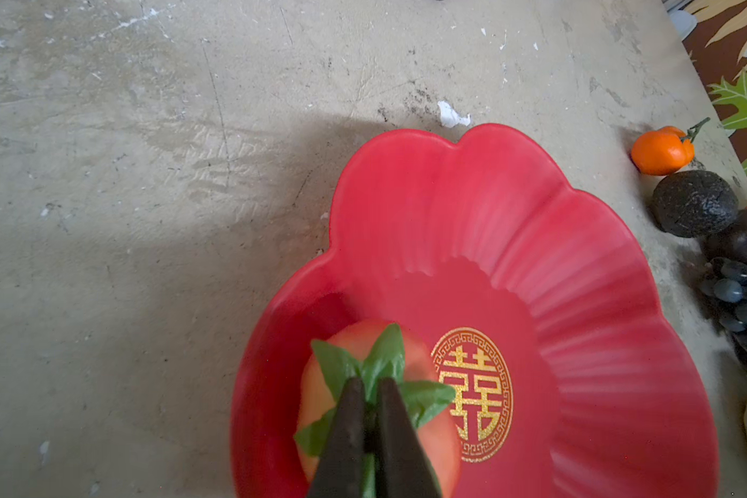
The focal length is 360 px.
Q: If the picture were mirrored top-to-bottom, would the gold emblem then sit nearer the top edge than the dark bumpy plastic avocado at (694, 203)?
A. yes
B. no
A: A
Q: For a grab at the centre of this view, which way would the grab be too far relative to the dark bumpy plastic avocado, right or left?
A. right
B. left
A: B
Q: Would sliding the dark bumpy plastic avocado a little rightward in the image bring it nearer to the gold emblem?
A. yes
B. no
A: B
Q: Would the lens need a shorter focus distance for the gold emblem than for the dark bumpy plastic avocado?
A. yes
B. no
A: A
Q: With focus locked on the dark bumpy plastic avocado, does the gold emblem sit behind the focus or in front of the focus?
A. behind the focus
B. in front of the focus
A: B
Q: Trimming the picture strip by strip from its bottom, does the gold emblem survive longer than the dark bumpy plastic avocado?
A. no
B. yes
A: A
